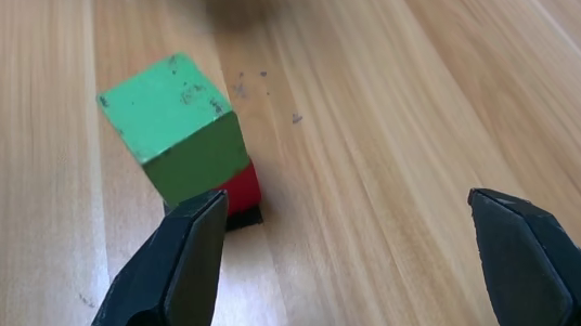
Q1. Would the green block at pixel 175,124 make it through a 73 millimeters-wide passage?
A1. yes

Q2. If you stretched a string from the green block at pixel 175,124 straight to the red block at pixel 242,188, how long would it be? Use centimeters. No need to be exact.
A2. approx. 6 centimeters

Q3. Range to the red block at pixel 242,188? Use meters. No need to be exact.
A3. approx. 0.20 meters

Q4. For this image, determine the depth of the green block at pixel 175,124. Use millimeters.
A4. approx. 155 millimeters

